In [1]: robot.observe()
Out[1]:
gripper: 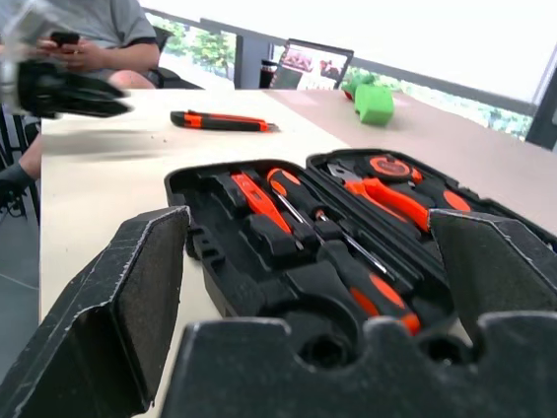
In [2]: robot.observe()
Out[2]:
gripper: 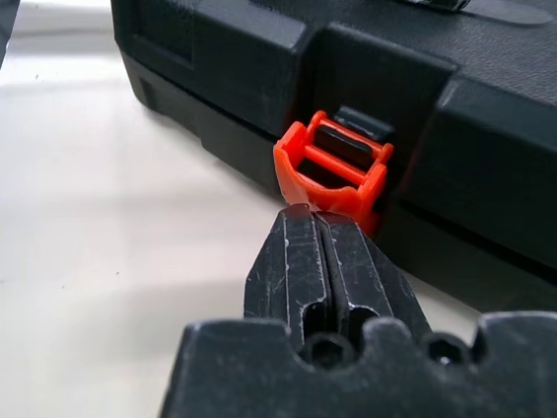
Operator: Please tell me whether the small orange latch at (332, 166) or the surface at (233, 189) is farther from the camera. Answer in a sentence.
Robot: I think the surface at (233, 189).
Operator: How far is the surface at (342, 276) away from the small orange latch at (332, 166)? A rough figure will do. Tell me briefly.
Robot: About 42 mm apart.
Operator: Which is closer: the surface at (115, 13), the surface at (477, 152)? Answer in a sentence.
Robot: The nearer one is the surface at (477, 152).
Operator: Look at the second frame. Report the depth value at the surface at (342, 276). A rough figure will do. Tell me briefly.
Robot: Looks like 65 mm.
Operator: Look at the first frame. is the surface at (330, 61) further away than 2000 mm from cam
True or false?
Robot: false
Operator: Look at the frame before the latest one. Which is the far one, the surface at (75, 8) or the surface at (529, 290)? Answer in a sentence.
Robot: The surface at (75, 8) is farther.
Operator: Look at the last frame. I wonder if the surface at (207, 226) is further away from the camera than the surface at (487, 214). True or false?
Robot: true
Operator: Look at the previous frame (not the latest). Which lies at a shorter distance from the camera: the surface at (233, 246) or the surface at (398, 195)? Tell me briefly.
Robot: Going with the surface at (233, 246).
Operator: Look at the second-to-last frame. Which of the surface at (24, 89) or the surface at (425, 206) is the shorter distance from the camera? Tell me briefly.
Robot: Should be the surface at (425, 206).
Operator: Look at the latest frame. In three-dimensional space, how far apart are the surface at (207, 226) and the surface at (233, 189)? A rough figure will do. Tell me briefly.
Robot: 21 mm
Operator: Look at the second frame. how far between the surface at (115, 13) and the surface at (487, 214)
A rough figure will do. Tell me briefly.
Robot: About 142 mm, straight-line.
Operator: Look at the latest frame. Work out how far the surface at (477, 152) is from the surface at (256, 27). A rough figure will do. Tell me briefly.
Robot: Just about 66 mm.
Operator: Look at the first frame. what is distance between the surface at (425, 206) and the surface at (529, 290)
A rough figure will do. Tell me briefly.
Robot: About 302 mm, straight-line.
